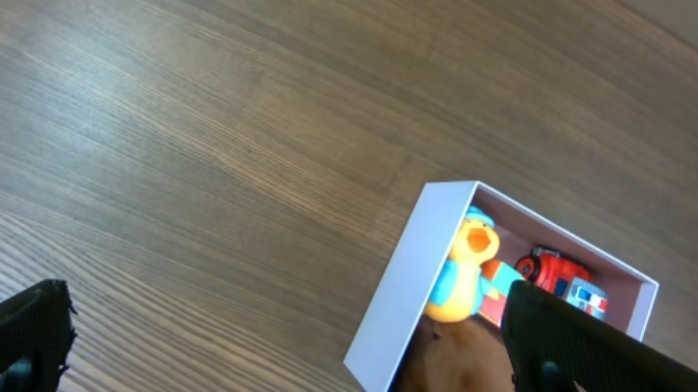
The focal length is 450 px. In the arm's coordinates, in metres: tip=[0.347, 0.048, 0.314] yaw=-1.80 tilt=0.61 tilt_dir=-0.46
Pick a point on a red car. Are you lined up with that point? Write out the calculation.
Red car: at (547, 267)
Where the gripper would land if lowered vertically: (230, 227)
Gap right in the image ≈ 0.293 m
Gap up in the image ≈ -0.036 m
Image right, in the arm's axes = (cos(yaw), sin(yaw)) = (cos(-1.80), sin(-1.80)) = (-0.227, -0.974)
Image up, in the arm's axes = (-sin(yaw), cos(yaw)) = (0.974, -0.227)
Move = gap right × image right + gap up × image up = 0.293 × (-0.227, -0.974) + (-0.036) × (0.974, -0.227) = (-0.102, -0.277) m
New position = tip + move = (0.347, 0.048) + (-0.102, -0.277) = (0.245, -0.229) m
Distance to move = √((-0.102)² + (-0.277)²) = 0.295 m
Lined up (within 0.02 m)? 0.295 ≥ 0.02, so no
